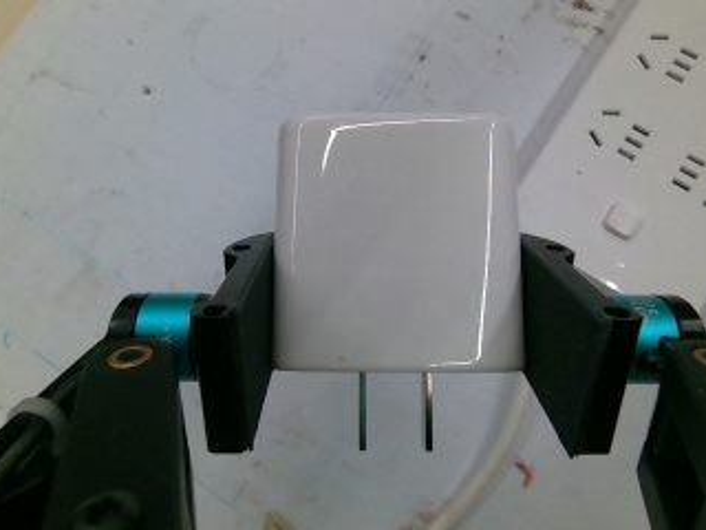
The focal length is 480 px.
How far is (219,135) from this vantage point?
251mm

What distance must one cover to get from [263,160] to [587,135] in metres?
0.153

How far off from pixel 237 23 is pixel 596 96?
188 millimetres

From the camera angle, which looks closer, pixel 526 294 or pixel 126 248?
pixel 526 294

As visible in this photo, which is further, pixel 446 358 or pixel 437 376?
pixel 437 376

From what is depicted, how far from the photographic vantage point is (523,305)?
0.318 feet

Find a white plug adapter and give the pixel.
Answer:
(396, 246)

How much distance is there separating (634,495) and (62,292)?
28.5 cm

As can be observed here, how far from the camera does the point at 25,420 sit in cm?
6.5

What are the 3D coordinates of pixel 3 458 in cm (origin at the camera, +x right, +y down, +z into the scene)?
(-4.4, 2.5, 6.0)

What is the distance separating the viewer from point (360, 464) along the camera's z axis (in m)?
0.216

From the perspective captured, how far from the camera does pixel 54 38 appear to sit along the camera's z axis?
0.271m

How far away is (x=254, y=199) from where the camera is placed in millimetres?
243

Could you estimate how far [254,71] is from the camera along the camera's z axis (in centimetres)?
25.6

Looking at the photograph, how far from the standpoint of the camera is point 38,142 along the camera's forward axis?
259 millimetres

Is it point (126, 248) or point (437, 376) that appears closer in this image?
point (437, 376)

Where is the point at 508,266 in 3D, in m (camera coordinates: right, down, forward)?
(0.031, 0.000, 0.095)

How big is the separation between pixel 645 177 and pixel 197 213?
207mm
